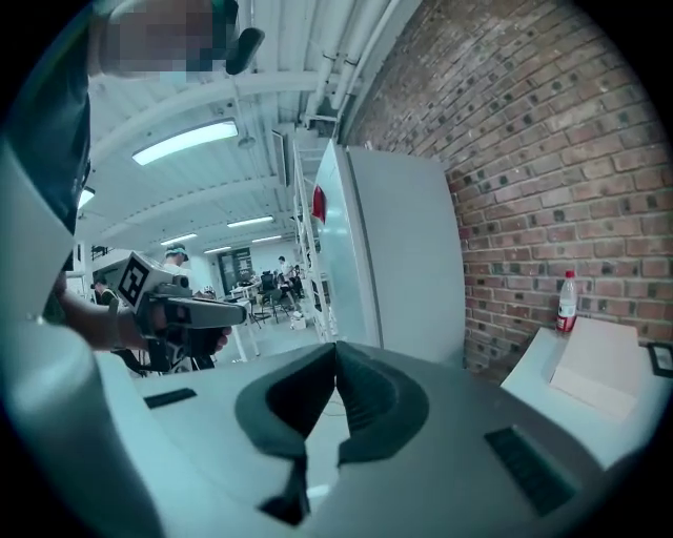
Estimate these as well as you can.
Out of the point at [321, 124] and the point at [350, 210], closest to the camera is the point at [350, 210].
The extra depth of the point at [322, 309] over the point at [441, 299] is 42.3 centimeters.
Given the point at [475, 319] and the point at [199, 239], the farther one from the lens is the point at [199, 239].
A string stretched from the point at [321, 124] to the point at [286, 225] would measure 285.7 centimeters.
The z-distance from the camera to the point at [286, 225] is 394.3 centimeters.
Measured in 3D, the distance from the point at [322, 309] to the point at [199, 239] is 429.6 centimeters.
